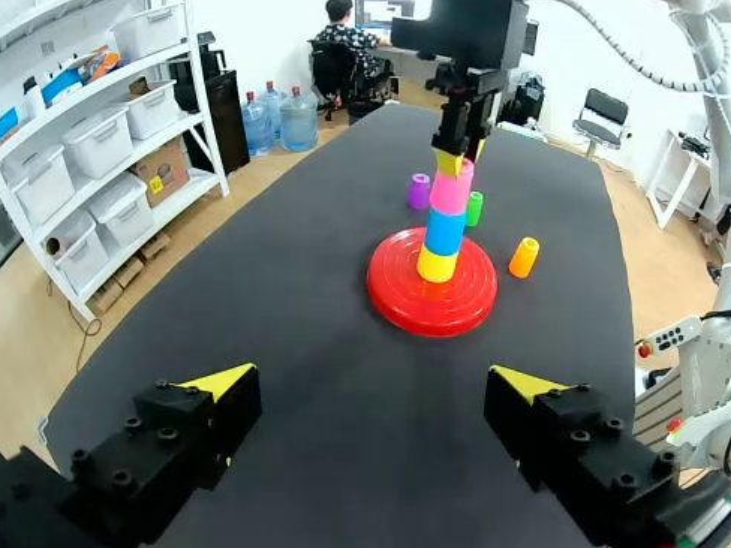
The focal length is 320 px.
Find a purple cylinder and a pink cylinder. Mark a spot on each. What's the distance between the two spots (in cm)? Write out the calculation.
Purple cylinder: pixel (418, 196), depth ≈ 51.4 cm
Pink cylinder: pixel (451, 192), depth ≈ 30.0 cm
Offset in the image plane ≈ 3.5 cm
Depth offset = 51.4 − 30.0 = 21.4 cm
Straight-line distance = √(offset in the image plane² + depth offset²) = √(3.5² + 21.4²) = 21.7 cm
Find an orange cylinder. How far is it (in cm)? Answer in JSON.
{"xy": [525, 256], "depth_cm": 40.6}
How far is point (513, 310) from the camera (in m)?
0.385
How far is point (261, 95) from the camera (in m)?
1.962
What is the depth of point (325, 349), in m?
0.342
